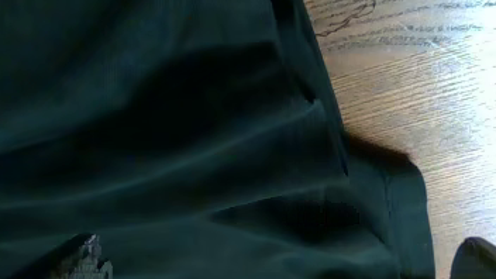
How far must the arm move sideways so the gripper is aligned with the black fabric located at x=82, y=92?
77 mm to the left

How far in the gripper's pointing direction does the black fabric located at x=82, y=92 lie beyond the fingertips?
Around 91 mm

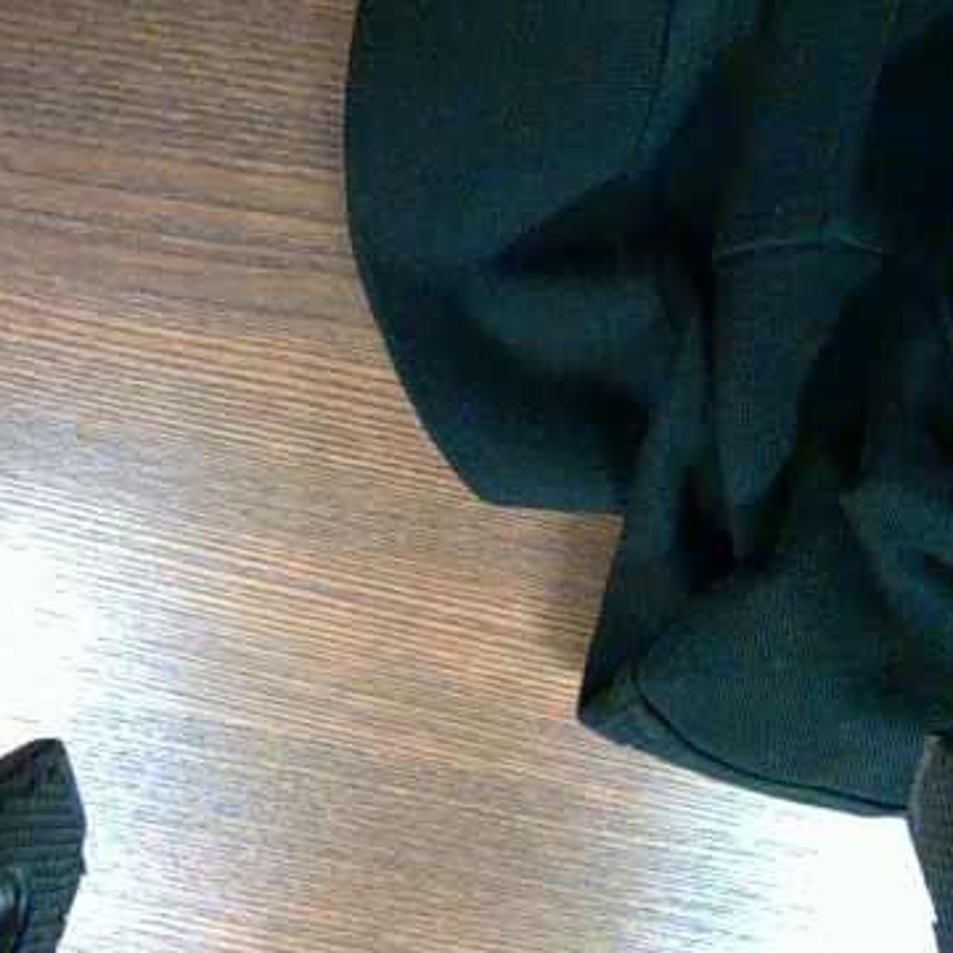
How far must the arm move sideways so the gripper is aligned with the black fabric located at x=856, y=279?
63 mm to the right

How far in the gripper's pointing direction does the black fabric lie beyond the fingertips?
Around 81 mm

